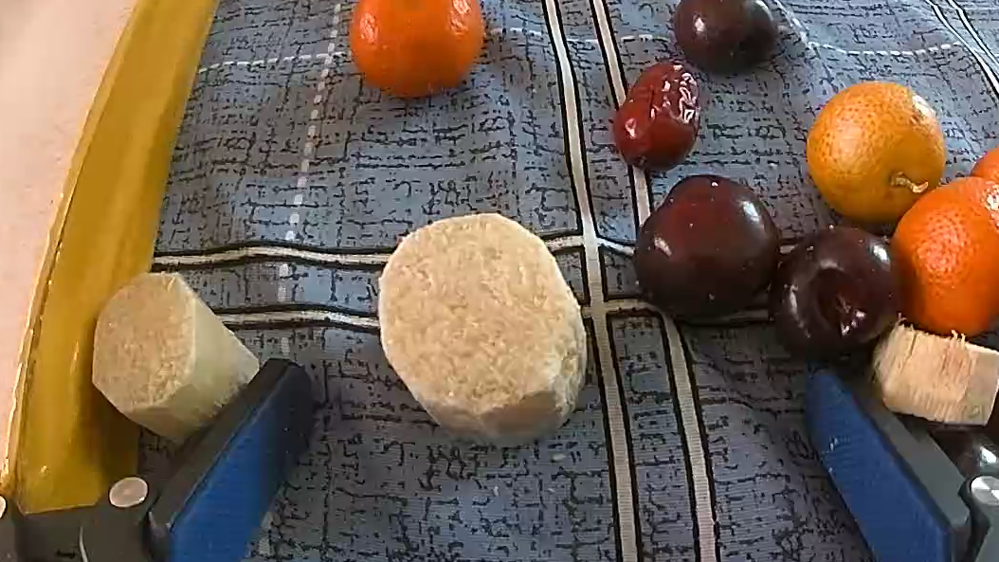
If the dark purple fruit near x=707, y=251 were knocked straight sideways toward the closer of the photo's left and right edges, which edge would it head for, right or left?

right

Suppose the dark purple fruit near x=707, y=251 gets flicked horizontally so it crosses the whole picture before leaving. Does it go left or right?

left

Pulling the yellow-rimmed tray near x=101, y=3 to centre it in the picture: is the leading edge its left or right side?

right

